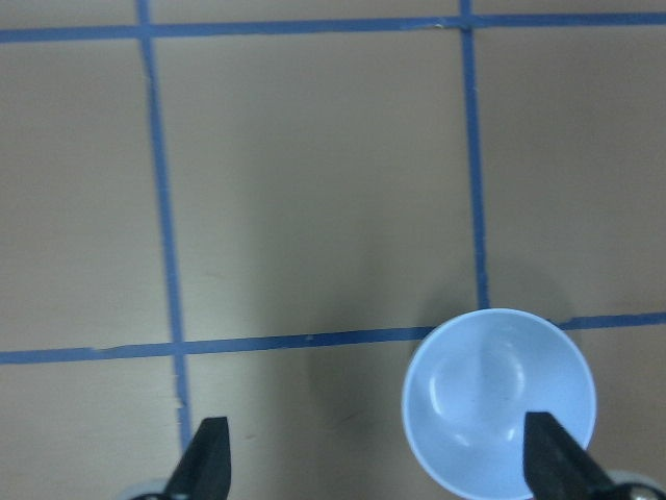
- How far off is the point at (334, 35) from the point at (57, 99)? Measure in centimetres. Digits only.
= 21.5
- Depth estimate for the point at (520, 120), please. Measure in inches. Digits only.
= 15.0
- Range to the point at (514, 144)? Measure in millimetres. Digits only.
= 382
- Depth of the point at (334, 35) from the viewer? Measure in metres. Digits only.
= 0.372
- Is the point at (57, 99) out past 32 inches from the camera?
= no
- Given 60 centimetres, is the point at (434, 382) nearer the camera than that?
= yes
